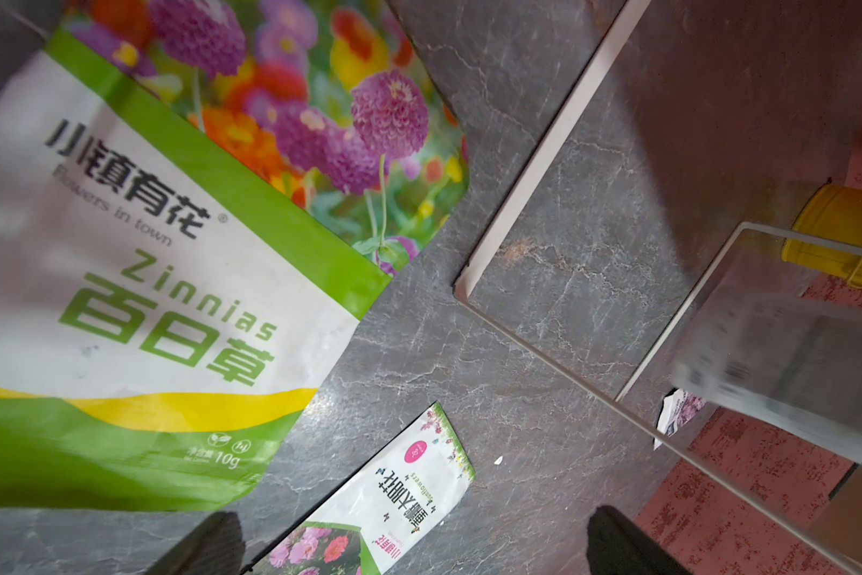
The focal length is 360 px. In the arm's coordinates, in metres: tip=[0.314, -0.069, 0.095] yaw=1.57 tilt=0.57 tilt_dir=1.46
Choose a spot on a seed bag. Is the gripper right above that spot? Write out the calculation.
Seed bag: at (401, 494)
Spot straight below the gripper: (315, 368)
Error right in the image ≈ 0.042 m
Error up in the image ≈ -0.116 m
Image right, in the arm's axes = (cos(yaw), sin(yaw)) = (cos(1.57), sin(1.57)) = (0.001, 1.000)
Image up, in the arm's axes = (-sin(yaw), cos(yaw)) = (-1.000, 0.001)
Move = error right × image right + error up × image up = 0.042 × (0.001, 1.000) + (-0.116) × (-1.000, 0.001) = (0.116, 0.042) m
New position = tip + move = (0.314, -0.069) + (0.116, 0.042) = (0.430, -0.027) m
Length of the move = √(0.116² + 0.042²) = 0.123 m
Lined up (within 0.02 m)? 0.123 ≥ 0.02, so no
